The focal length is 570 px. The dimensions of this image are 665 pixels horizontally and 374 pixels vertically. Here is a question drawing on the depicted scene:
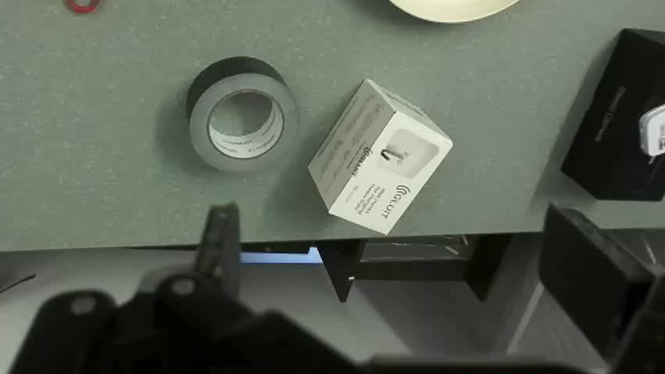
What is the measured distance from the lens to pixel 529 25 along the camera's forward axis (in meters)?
0.677

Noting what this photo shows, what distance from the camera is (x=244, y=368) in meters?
0.089

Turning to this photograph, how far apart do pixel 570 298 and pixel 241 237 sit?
23.85 inches

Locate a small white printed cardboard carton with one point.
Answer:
(381, 161)

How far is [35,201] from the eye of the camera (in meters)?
0.621

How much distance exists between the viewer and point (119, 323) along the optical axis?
10.9 centimetres

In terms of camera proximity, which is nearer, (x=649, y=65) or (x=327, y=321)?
(x=649, y=65)

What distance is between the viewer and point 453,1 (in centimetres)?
61.2

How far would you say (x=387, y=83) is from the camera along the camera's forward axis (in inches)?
26.28

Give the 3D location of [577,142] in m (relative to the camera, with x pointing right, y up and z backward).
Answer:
(0.311, 0.058, -0.766)

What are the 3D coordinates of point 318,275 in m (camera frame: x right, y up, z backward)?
(-0.027, -0.157, -1.036)

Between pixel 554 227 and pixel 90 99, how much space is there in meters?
0.531

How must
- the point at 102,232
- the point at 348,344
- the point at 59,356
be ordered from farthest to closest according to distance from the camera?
1. the point at 348,344
2. the point at 102,232
3. the point at 59,356

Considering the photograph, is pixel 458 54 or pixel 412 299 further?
pixel 412 299

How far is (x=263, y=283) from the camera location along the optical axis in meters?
0.989

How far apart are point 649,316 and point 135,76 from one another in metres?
0.558

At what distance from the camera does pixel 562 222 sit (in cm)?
15.6

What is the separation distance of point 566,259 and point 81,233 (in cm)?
62.0
